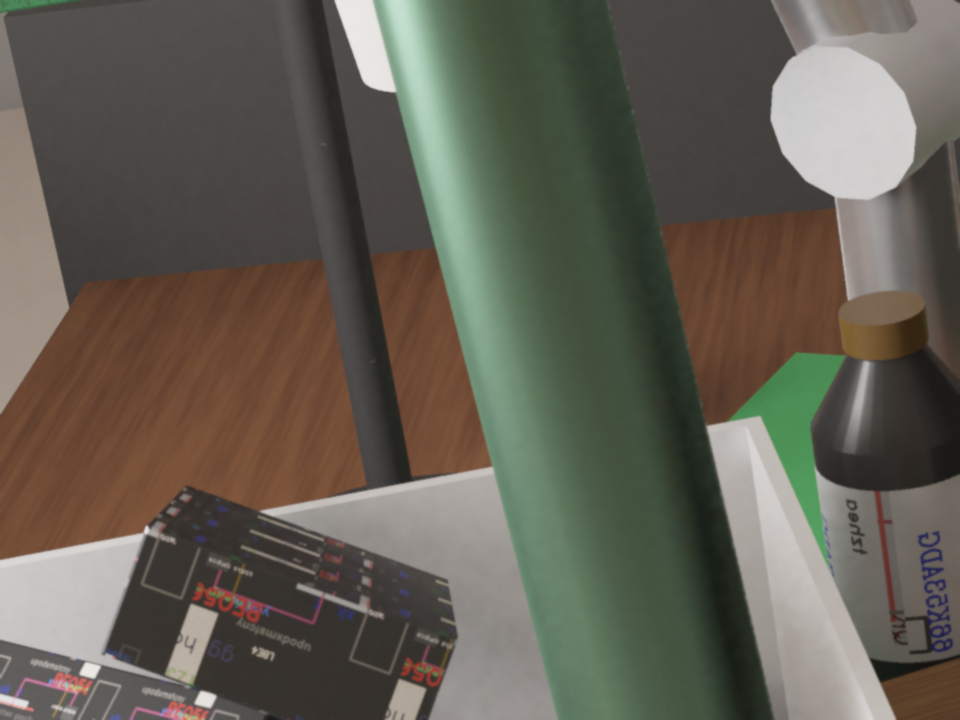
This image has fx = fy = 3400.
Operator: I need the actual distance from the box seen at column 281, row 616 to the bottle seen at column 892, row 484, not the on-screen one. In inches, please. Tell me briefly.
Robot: approx 11.8 inches
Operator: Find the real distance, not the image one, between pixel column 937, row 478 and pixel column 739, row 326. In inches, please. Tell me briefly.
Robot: Just about 14.8 inches.
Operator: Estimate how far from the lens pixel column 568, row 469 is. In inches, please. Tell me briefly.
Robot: 30.4 inches from the camera.
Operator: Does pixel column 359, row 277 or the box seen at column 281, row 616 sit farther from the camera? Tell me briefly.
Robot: pixel column 359, row 277
